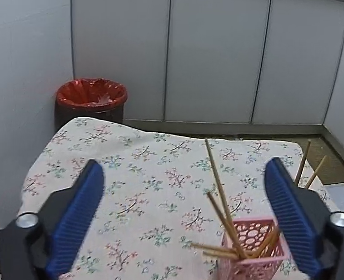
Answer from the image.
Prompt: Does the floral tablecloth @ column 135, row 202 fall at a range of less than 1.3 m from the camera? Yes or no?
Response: Yes.

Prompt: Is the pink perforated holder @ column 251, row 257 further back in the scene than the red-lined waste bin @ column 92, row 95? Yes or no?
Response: No.

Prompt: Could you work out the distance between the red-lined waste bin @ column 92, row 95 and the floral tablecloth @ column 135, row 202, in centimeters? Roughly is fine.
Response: 64 cm.

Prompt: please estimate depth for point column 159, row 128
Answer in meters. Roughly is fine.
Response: 1.25 m.

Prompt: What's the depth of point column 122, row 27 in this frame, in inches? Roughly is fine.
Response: 40 in.

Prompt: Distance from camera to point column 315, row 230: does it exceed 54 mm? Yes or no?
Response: Yes.

